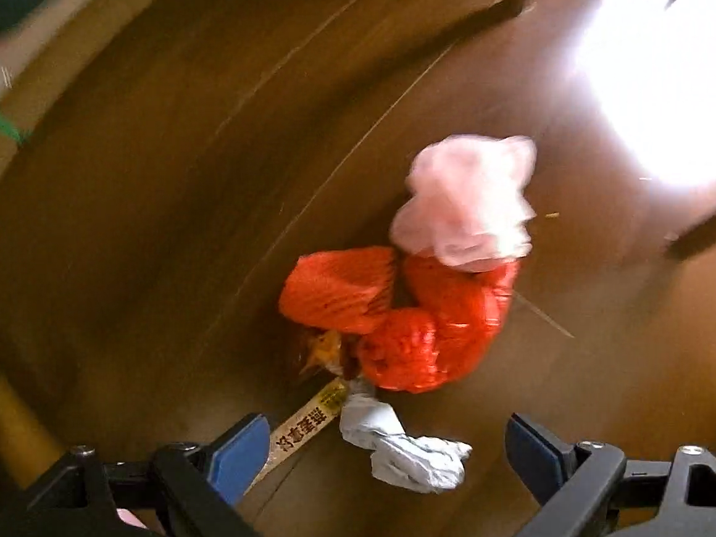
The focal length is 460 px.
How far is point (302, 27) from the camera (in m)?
0.493
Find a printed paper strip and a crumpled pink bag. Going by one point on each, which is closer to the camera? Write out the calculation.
Printed paper strip: pixel (302, 429), depth ~ 42.3 cm
Crumpled pink bag: pixel (466, 204), depth ~ 32.9 cm
Compare the depths: 32.9 < 42.3
Closer: crumpled pink bag
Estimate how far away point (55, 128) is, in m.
0.473
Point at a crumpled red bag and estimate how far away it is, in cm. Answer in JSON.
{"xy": [417, 312], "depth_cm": 37.3}
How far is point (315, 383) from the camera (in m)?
0.432
